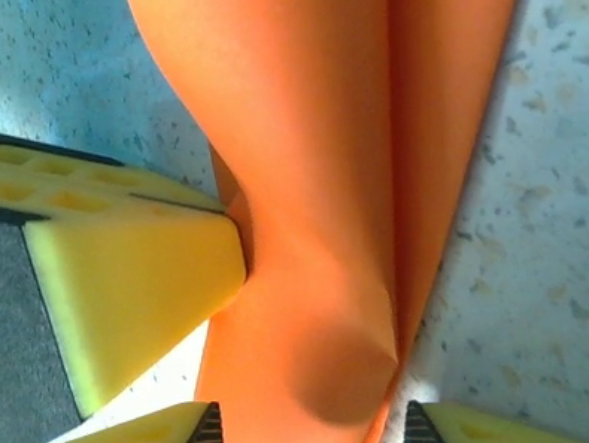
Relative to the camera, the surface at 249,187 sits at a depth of 99 mm.
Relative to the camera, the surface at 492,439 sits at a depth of 74 mm.
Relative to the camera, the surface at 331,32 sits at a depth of 78 mm.
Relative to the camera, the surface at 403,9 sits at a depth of 78 mm.
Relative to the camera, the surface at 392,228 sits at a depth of 88 mm.
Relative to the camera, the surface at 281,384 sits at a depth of 112 mm.
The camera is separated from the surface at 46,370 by 95 mm.
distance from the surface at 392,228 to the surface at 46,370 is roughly 60 mm
